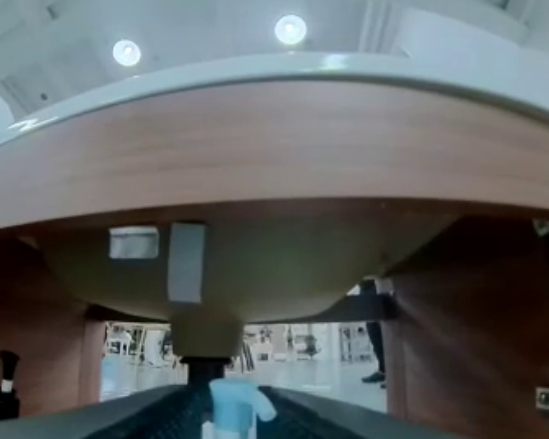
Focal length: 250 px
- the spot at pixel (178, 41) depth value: 417 cm.
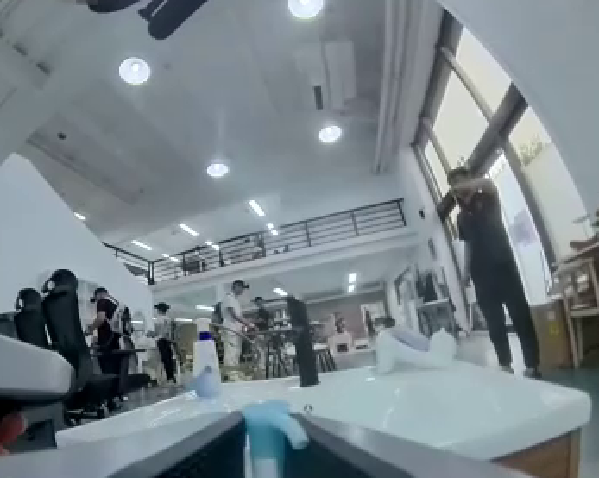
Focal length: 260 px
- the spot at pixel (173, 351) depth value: 424 cm.
